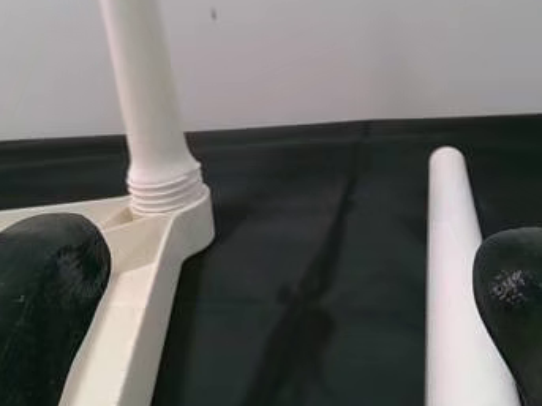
Prompt: ok so point (253, 356) and point (514, 346), which one is further away from the camera in this shot
Response: point (253, 356)

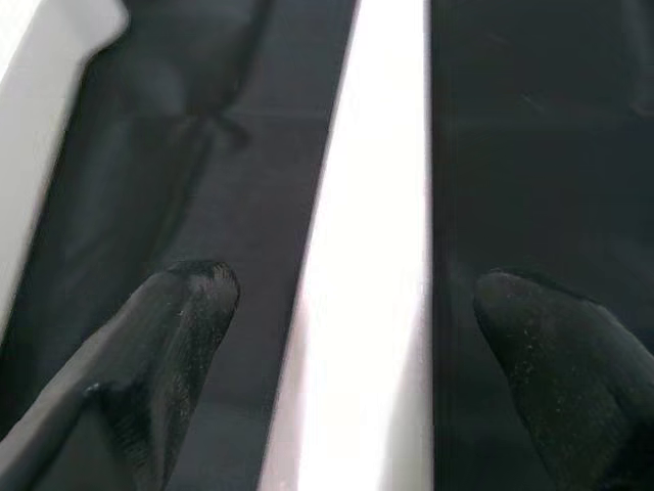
Prompt: ok so the white tube at (367, 256) and point (76, 168), which one is further away from the camera in this shot
Response: point (76, 168)

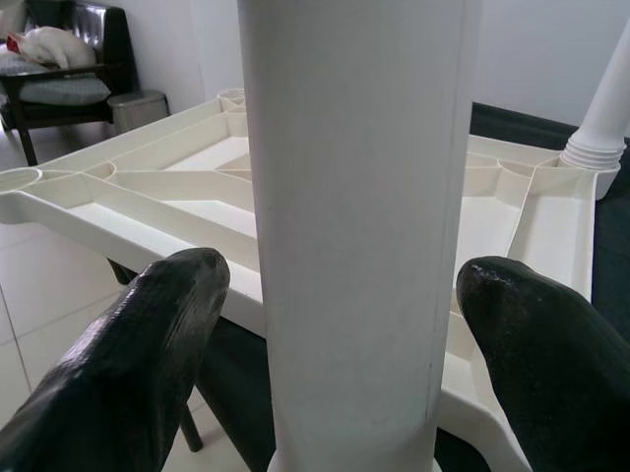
Prompt: ok so the leg at (353, 225) and point (305, 450), which one is further away from the camera in this shot
Response: point (305, 450)

